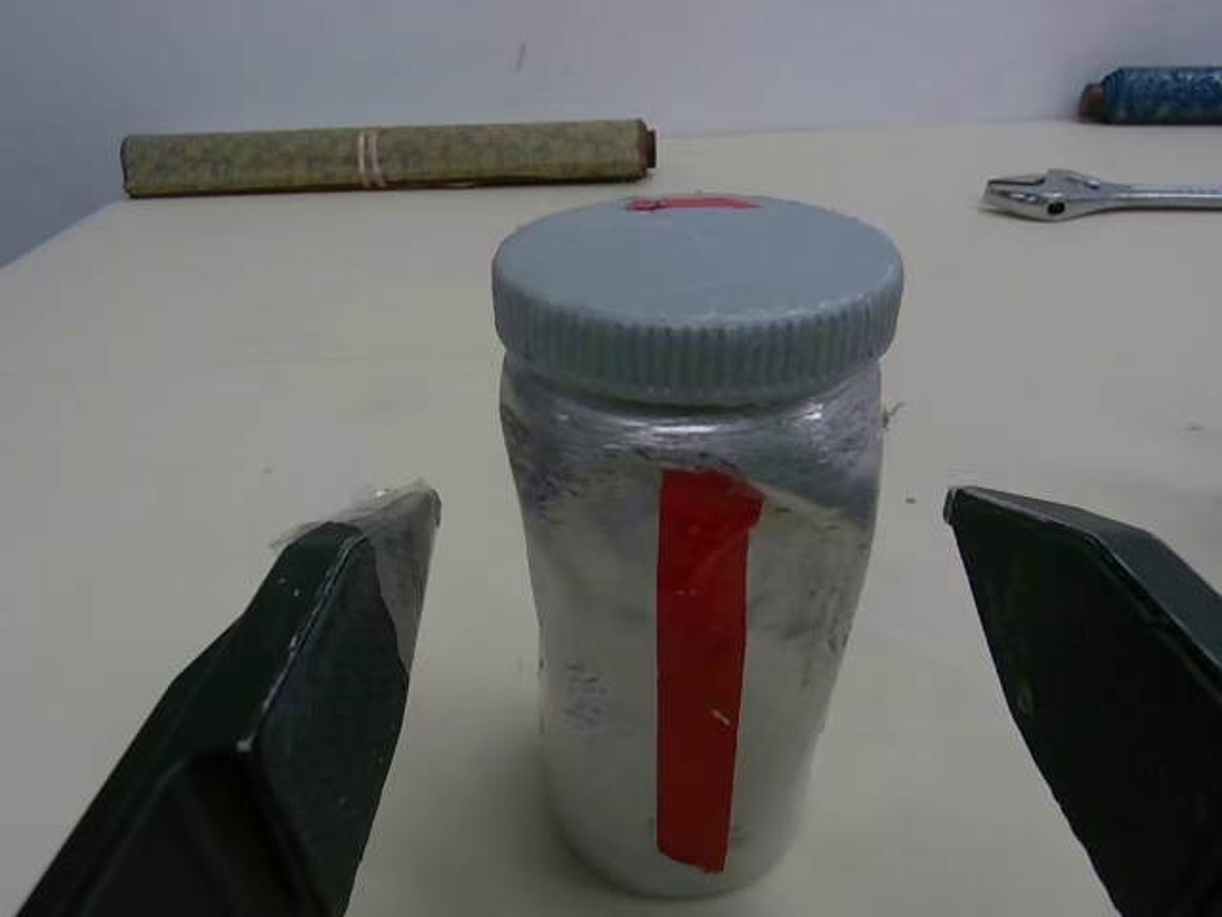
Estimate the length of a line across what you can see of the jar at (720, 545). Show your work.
True span ≈ 4.3 cm
Opposite edges: (527, 545), (869, 545)
Apparent span = 869 - 527 = 342 px
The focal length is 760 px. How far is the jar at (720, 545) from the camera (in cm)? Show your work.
Depth = focal length · true span / apparent span = 760 · 4.3 / 342 = 9.6 cm
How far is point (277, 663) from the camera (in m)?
0.061
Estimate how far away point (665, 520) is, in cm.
8.1
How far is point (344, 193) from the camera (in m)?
0.528
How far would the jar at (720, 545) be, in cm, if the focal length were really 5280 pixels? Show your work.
Depth = focal length · true span / apparent span = 5280 · 4.3 / 342 = 66.4 cm
